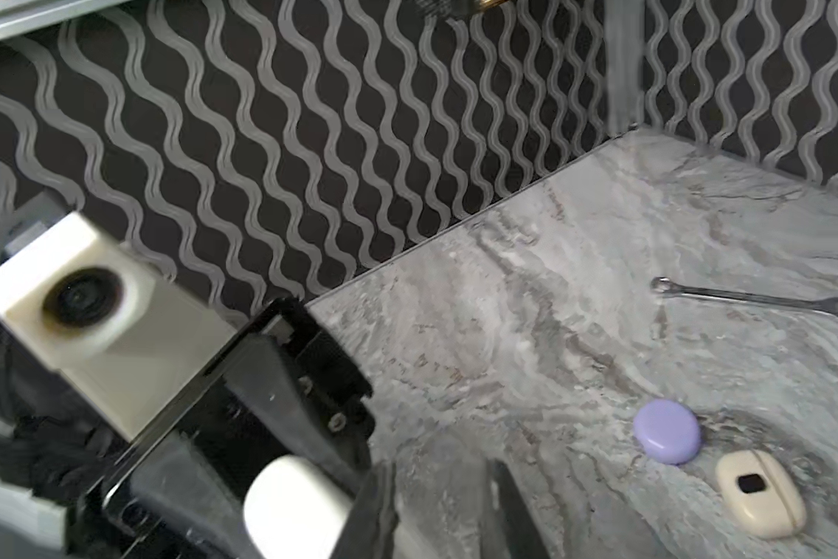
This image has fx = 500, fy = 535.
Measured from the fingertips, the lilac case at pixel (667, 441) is 365 mm away.
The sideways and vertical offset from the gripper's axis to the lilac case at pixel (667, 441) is 184 mm to the right and 239 mm down.
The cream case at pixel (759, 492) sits 358 mm from the gripper's fingertips.
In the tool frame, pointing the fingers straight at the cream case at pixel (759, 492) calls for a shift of 225 mm to the right and 229 mm down.
